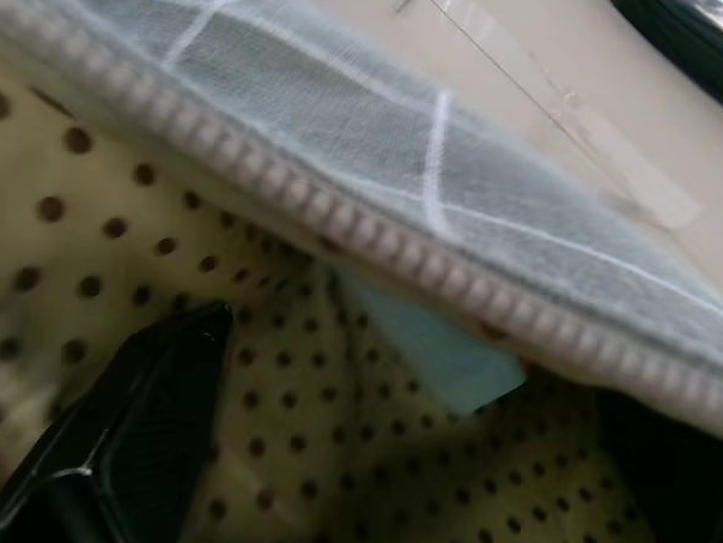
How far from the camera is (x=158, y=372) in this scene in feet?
0.20

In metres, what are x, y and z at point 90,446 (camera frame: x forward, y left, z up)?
(0.055, 0.032, -0.021)

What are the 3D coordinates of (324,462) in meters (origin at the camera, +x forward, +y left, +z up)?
(0.088, 0.007, -0.035)

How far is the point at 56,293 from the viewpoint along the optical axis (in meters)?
0.08

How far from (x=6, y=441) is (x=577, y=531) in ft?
0.32

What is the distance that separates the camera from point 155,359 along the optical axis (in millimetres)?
63

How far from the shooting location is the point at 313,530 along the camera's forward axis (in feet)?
0.27

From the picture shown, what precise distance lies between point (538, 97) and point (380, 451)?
0.20 m

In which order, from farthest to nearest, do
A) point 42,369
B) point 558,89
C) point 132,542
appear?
1. point 558,89
2. point 42,369
3. point 132,542

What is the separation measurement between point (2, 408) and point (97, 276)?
0.97 inches

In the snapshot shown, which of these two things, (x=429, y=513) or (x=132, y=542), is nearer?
(x=132, y=542)

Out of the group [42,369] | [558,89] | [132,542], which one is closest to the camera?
[132,542]

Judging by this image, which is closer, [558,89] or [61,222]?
[61,222]

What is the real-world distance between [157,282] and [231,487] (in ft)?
0.12

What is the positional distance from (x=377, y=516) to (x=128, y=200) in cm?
7.1

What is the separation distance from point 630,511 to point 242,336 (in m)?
0.08

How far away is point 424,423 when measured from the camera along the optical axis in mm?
97

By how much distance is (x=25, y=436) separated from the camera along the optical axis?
7.2 centimetres

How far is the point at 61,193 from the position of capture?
0.08 metres

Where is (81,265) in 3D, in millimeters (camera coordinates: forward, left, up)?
(79, 47, 1)

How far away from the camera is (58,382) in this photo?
0.250 feet

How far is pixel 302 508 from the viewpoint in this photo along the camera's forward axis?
0.271 feet

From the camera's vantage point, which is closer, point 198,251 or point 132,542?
point 132,542
